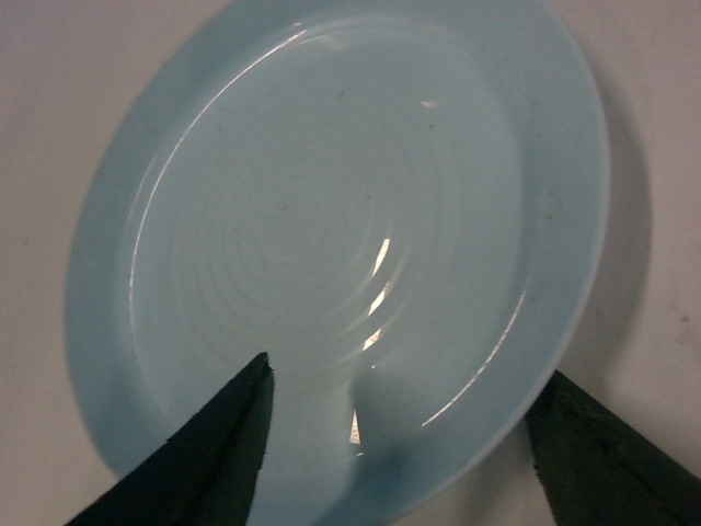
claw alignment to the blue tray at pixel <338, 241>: left by 15 mm, then up by 12 mm
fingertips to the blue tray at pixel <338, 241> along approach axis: 45 mm
